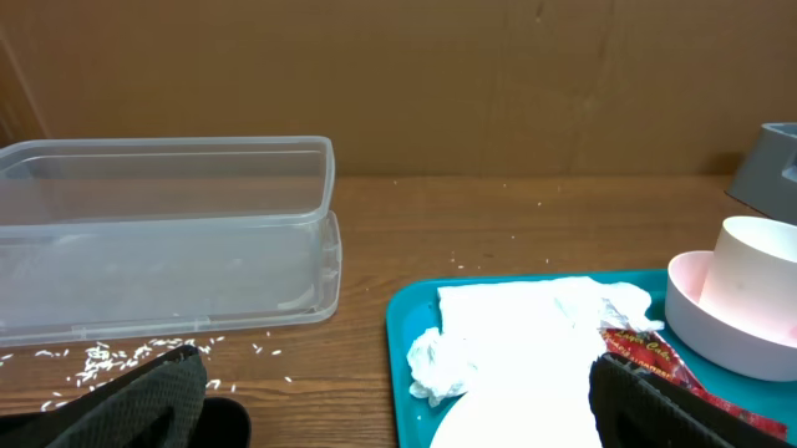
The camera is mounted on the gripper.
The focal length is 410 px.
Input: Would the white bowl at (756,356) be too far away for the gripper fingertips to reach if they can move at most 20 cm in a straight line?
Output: Yes
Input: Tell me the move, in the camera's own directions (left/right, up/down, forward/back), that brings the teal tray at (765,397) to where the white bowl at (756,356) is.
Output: Left by 1.0 cm, up by 3.1 cm and back by 0.5 cm
